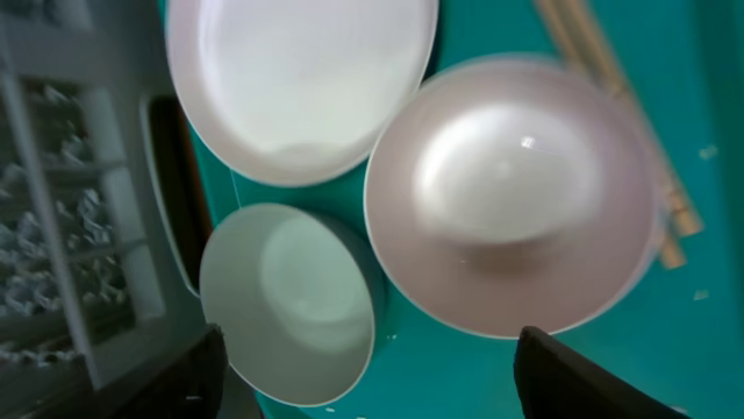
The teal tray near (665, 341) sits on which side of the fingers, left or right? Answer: right
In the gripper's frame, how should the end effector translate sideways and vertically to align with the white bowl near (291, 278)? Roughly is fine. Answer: left: 55 millimetres, down: 83 millimetres
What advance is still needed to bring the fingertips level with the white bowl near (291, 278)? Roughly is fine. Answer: 147 millimetres
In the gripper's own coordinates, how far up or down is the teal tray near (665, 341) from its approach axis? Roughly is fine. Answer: down: 65 millimetres
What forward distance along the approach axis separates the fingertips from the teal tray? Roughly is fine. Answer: 69 millimetres
